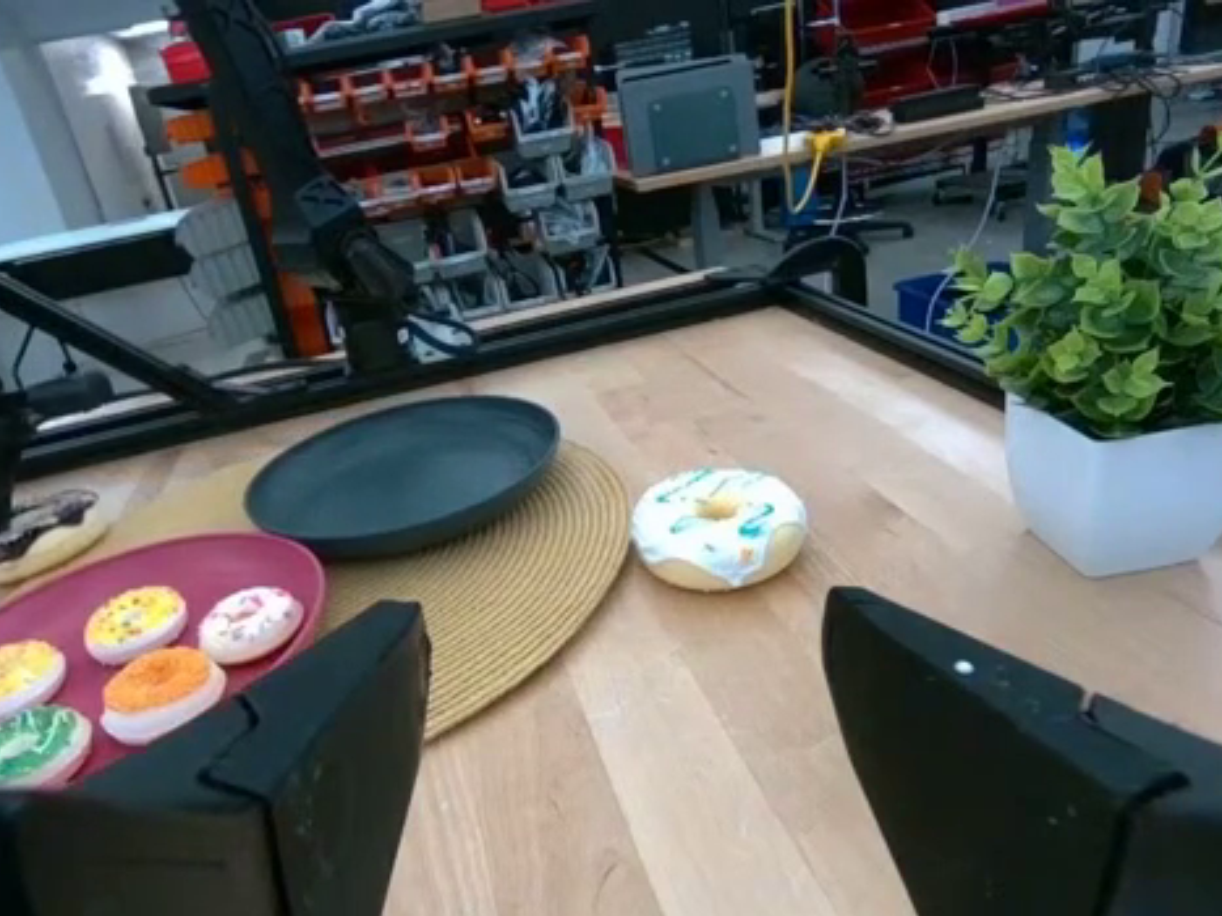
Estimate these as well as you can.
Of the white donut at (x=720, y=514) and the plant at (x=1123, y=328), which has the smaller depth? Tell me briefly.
Pretty sure it's the plant.
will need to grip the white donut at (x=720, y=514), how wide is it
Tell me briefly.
That'd be about 7.8 cm.
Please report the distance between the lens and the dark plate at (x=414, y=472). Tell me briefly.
Close to 55.5 cm.
